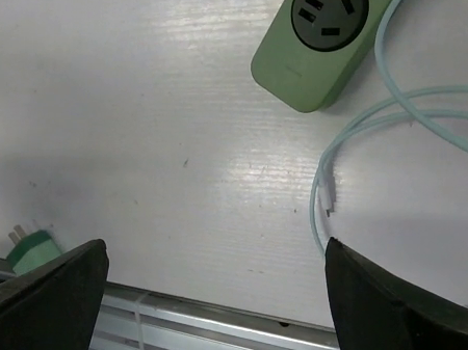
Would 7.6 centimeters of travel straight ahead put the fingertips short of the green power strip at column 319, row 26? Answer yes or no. yes
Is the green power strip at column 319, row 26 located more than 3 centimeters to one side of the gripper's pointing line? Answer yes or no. yes
